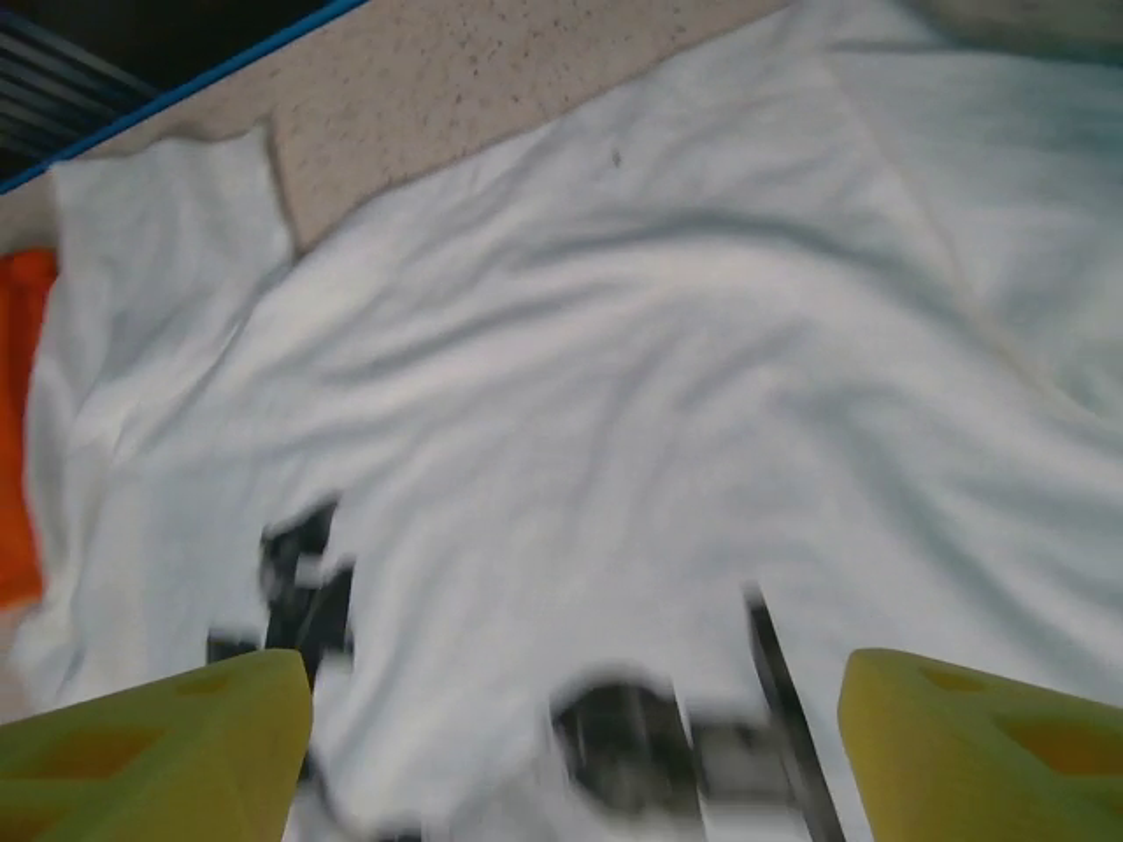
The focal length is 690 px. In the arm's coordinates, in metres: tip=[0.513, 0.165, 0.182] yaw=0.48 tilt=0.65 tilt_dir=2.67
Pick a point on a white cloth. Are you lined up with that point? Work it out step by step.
White cloth: pixel (762, 323)
Where the gripper would land if it went straight down: (761, 545)
Gap right in the picture ≈ 0.002 m
Gap up in the picture ≈ 0.080 m
Picture right, in the arm's axes = (cos(yaw), sin(yaw)) = (cos(0.48), sin(0.48)) = (0.887, 0.462)
Picture up, in the arm's axes = (-sin(yaw), cos(yaw)) = (-0.462, 0.887)
Move = gap right × picture right + gap up × picture up = 0.002 × (0.887, 0.462) + 0.080 × (-0.462, 0.887) = (-0.035, 0.072) m
Goal = tip + move = (0.513, 0.165) + (-0.035, 0.072) = (0.478, 0.237) m
Distance to move = √((-0.035)² + 0.072²) = 0.080 m
Lined up (within 0.02 m)? 0.080 ≥ 0.02, so no
